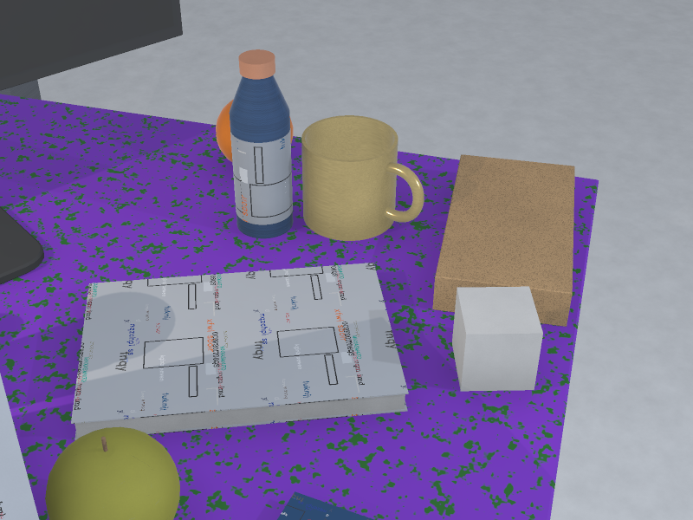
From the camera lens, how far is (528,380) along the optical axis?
726 millimetres

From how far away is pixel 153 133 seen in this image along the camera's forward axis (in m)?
1.051

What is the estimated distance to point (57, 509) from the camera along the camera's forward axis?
0.572 metres

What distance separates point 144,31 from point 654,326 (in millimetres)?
1463

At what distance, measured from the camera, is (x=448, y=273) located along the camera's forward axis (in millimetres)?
792

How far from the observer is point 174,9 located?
920mm

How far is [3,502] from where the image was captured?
1.730 feet

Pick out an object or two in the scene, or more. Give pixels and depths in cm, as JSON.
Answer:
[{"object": "cube", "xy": [496, 338], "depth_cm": 70.1}, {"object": "mug", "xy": [353, 185], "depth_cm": 85.5}, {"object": "box", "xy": [510, 233], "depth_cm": 83.9}, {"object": "bottle", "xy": [261, 149], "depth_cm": 83.7}]

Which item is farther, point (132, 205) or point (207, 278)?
point (132, 205)

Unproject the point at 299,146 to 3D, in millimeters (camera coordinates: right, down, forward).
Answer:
(-49, -119, 1030)

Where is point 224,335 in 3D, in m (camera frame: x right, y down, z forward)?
(-0.093, 0.058, 0.753)

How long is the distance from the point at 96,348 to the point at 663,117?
94.72 inches

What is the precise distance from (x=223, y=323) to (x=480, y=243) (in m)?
0.226

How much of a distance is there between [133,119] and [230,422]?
1.601 feet

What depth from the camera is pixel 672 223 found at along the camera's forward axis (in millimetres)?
2380

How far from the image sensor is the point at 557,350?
0.768m

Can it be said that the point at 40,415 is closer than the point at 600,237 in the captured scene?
Yes

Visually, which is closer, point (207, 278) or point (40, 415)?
point (40, 415)
